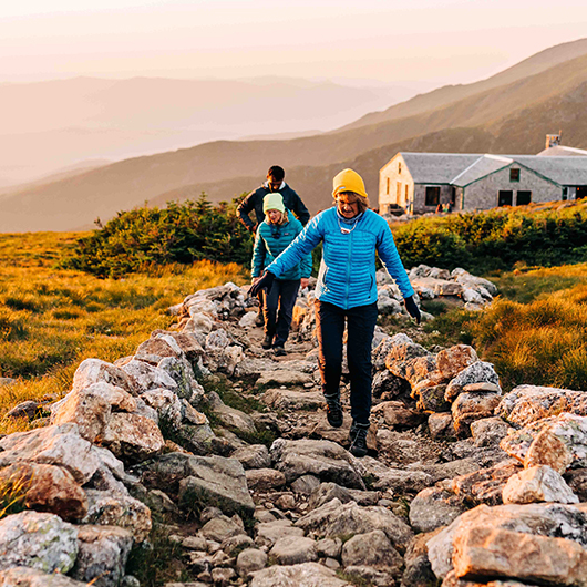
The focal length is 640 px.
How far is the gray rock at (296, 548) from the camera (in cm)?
453.1
